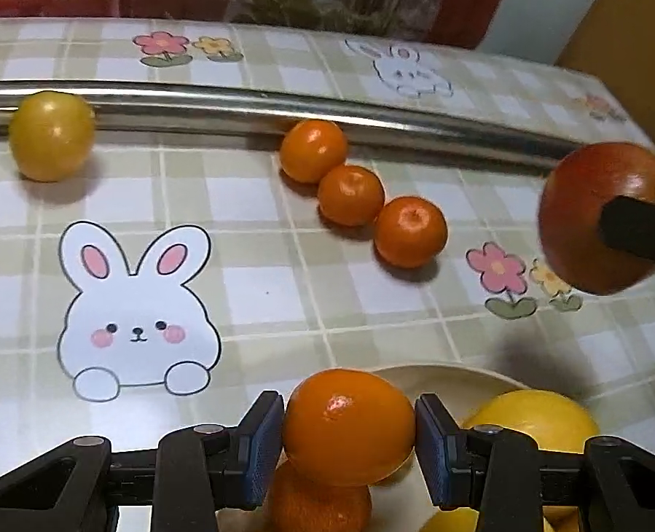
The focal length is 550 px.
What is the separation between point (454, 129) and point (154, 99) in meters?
0.193

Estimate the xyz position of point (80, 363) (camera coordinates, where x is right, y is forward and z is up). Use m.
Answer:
(-0.101, 0.202, -0.039)

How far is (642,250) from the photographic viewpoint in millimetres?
156

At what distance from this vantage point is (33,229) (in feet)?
0.763

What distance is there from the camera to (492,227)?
0.336m

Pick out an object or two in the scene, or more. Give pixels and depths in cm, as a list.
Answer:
- long steel pole (247, 114): 30.0 cm
- yellow round fruit (50, 137): 22.7 cm
- pale plate (452, 377): 22.3 cm

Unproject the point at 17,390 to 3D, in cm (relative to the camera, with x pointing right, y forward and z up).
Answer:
(-12.3, 18.5, -4.9)

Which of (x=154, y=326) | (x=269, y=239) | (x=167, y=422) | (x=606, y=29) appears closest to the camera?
(x=167, y=422)

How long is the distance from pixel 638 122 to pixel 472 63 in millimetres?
272

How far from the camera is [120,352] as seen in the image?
211mm

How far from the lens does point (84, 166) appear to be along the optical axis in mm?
266

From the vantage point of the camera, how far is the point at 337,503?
0.516ft

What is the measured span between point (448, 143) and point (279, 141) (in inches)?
4.45

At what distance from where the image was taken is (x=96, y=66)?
325 millimetres

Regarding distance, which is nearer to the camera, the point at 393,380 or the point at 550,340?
the point at 393,380

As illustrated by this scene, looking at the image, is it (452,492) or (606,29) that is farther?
(606,29)

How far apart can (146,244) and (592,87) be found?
569 millimetres

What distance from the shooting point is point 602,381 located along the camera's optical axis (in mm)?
281
